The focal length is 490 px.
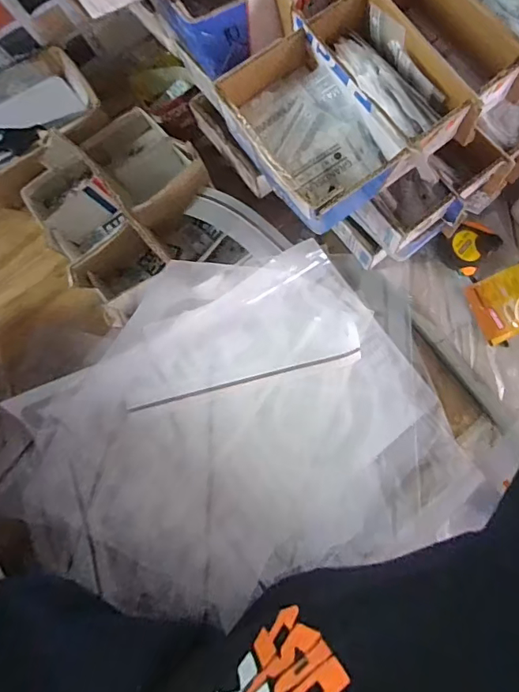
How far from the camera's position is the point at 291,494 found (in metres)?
0.705

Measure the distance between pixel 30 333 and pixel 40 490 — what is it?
0.206 m

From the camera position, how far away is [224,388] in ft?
2.355

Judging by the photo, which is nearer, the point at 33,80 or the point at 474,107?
the point at 474,107

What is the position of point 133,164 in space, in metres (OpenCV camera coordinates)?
(-0.180, -0.274, 0.725)

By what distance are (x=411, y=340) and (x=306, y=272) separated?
0.584 ft

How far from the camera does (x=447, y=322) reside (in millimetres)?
657

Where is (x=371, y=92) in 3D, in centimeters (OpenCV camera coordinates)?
(9.5, -21.7, 37.2)

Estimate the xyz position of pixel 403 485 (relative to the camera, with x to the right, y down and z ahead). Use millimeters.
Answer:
(197, 172, 682)

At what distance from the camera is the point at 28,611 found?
2.210ft

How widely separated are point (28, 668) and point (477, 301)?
26.08 inches

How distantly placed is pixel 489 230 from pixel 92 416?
60.0 cm

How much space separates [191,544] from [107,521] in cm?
11.4

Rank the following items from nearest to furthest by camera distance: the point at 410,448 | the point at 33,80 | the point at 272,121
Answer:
the point at 272,121 → the point at 410,448 → the point at 33,80

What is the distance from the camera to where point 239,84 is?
16.32 inches

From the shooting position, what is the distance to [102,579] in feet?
2.441

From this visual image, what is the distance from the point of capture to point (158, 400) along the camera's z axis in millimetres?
737

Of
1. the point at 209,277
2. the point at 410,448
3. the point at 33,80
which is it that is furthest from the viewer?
the point at 33,80

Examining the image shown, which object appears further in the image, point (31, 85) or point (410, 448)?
point (31, 85)

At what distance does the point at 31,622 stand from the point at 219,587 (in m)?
0.200

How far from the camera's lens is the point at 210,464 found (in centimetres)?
72.6

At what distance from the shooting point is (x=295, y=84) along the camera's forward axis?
430mm

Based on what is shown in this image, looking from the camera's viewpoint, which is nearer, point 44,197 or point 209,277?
point 209,277
